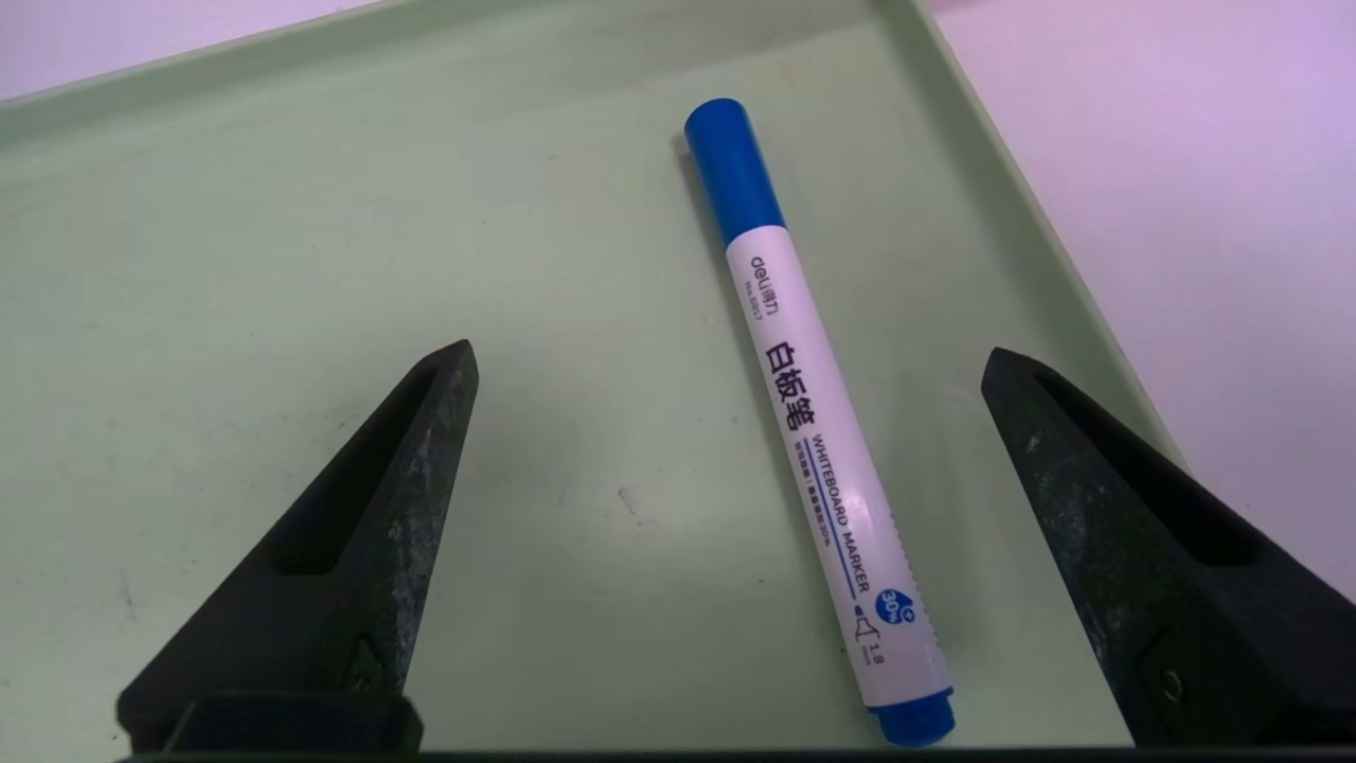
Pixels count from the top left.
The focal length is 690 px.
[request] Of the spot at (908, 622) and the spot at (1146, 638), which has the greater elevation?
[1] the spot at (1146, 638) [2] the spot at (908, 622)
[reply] [1] the spot at (1146, 638)
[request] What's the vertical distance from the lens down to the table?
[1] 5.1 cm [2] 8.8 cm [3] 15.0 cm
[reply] [3] 15.0 cm
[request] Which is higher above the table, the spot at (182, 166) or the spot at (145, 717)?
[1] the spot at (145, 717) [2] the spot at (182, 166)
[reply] [1] the spot at (145, 717)
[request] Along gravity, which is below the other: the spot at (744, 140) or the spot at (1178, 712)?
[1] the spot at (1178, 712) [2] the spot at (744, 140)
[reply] [2] the spot at (744, 140)
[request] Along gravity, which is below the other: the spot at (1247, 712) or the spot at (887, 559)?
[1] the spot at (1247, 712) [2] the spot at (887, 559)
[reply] [2] the spot at (887, 559)
